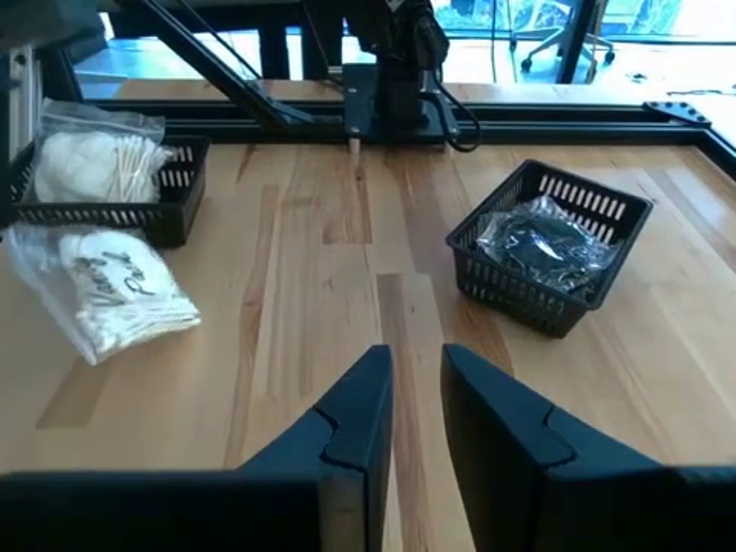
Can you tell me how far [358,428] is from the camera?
68 mm

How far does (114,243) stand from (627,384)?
0.35m

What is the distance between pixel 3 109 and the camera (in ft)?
0.89

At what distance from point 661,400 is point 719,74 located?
3.71m

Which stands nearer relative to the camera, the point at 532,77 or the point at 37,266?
the point at 37,266

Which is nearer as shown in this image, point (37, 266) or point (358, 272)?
point (37, 266)

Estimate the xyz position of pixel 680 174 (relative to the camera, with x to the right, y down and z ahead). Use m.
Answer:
(0.346, -0.113, 0.542)

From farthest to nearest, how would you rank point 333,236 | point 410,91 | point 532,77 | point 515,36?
point 515,36 > point 532,77 > point 410,91 > point 333,236

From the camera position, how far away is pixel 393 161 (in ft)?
1.77

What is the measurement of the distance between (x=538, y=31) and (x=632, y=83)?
68.0 centimetres

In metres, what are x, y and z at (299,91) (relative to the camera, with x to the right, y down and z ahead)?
(-0.090, -0.245, 0.661)

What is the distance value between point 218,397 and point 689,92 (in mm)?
3450

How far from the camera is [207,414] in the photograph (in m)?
0.31

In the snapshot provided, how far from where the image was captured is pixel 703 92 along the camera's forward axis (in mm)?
2884

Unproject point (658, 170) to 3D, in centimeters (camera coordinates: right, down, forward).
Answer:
(32.3, -11.7, 54.4)

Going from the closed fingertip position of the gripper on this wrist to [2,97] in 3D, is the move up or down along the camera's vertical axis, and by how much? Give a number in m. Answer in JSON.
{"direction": "up", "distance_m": 0.113}

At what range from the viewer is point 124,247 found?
1.080ft

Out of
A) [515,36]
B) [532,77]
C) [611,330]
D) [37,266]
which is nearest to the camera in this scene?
[37,266]

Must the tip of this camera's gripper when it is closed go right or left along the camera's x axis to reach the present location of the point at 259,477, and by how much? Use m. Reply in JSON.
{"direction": "left", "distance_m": 0.020}

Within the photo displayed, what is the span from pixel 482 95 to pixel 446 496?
0.54 metres

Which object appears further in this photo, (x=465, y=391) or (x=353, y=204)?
(x=353, y=204)

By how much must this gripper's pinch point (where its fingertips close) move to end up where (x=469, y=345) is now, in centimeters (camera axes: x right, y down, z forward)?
(6.0, 3.1, 24.5)

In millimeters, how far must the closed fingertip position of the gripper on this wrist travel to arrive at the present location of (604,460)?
53

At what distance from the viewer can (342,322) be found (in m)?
0.37

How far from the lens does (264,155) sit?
0.54m

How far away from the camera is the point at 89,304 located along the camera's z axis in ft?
1.01

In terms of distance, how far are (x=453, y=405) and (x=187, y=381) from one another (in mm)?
271
